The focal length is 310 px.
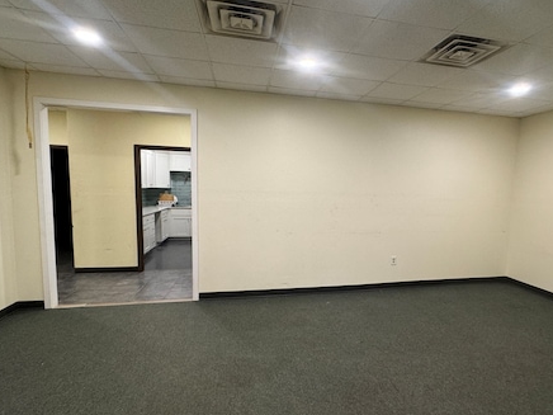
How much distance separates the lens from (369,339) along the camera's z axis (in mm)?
2760

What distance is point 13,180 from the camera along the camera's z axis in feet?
12.1

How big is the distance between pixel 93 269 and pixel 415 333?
15.8 feet

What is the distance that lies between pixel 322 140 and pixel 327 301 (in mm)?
2059

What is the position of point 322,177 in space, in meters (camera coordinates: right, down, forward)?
(0.65, -0.39, 4.00)

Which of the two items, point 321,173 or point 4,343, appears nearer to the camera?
point 4,343

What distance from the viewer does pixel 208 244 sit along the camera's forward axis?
154 inches

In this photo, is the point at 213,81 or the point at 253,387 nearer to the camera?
the point at 253,387

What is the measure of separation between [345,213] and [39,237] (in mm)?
3452

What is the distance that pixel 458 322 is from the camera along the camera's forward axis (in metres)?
2.99

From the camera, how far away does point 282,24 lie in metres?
2.20

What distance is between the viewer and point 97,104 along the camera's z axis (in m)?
3.72

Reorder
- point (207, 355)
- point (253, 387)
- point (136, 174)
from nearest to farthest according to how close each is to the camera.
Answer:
point (253, 387), point (207, 355), point (136, 174)

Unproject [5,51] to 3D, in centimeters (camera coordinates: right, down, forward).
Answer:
(-227, -133, 316)

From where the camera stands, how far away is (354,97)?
3.75m

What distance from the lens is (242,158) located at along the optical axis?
3871 mm

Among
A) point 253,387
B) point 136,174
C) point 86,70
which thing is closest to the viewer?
point 253,387

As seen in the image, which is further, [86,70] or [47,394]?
[86,70]

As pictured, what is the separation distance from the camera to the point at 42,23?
2.54 m

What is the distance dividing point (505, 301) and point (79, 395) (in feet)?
14.7

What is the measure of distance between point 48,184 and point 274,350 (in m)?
3.03

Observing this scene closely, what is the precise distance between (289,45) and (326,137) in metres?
1.62

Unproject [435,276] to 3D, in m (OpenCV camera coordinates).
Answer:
(2.44, 1.04, 4.26)
